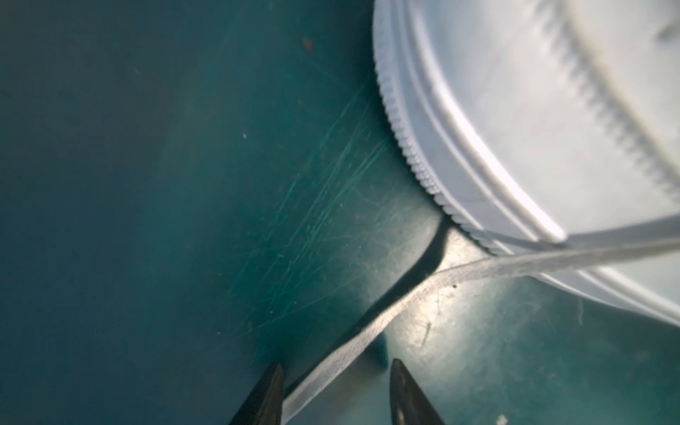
Question: Could you estimate how far the point at (422, 64) is from the camera?
Answer: The depth of the point at (422, 64) is 5.8 centimetres.

Question: Is the point at (290, 187) farther from the camera than the point at (576, 391), or is it the other way around?
Answer: Of the point at (290, 187) and the point at (576, 391), the one sitting further away is the point at (576, 391).

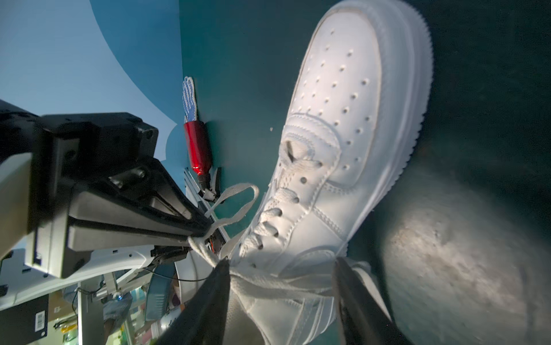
Question: Could you estimate how far the point at (67, 166) is from the camera?
Answer: The depth of the point at (67, 166) is 11.5 centimetres.

